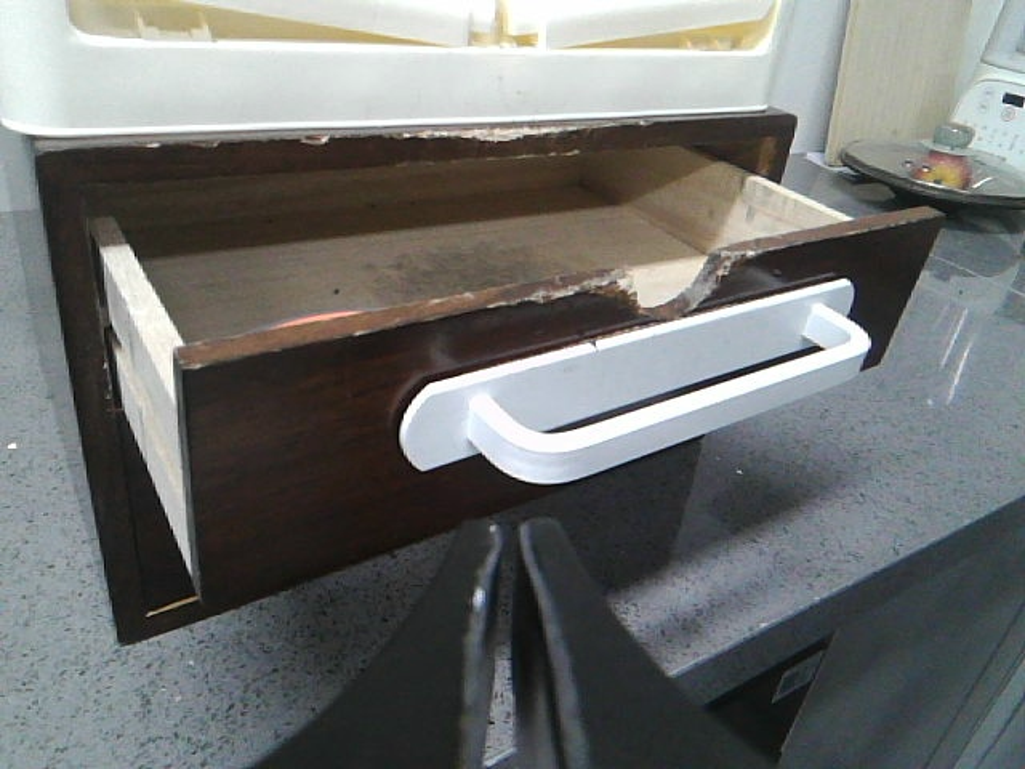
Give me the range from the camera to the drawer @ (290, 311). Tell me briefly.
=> The depth of the drawer @ (290, 311) is 13.0 inches.
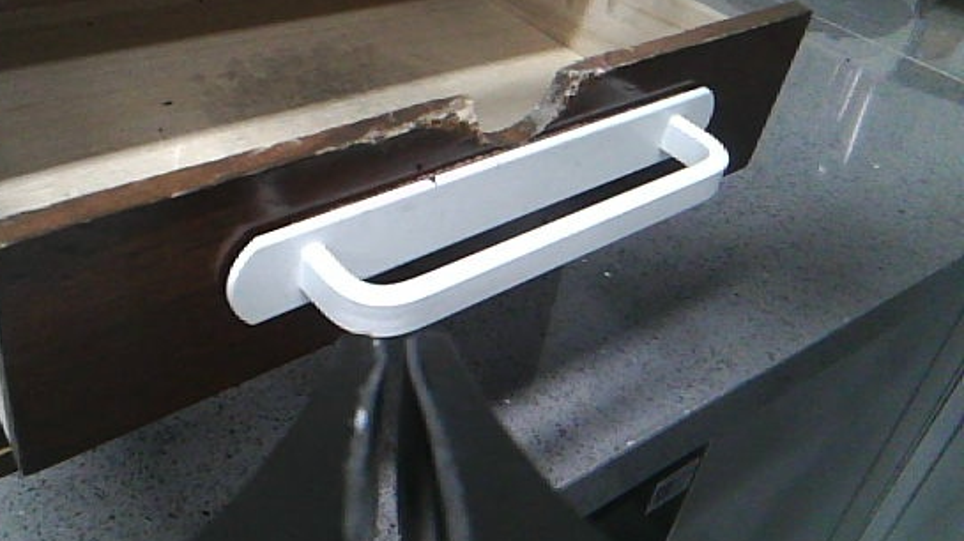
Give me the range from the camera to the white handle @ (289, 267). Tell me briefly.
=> The depth of the white handle @ (289, 267) is 9.2 inches.
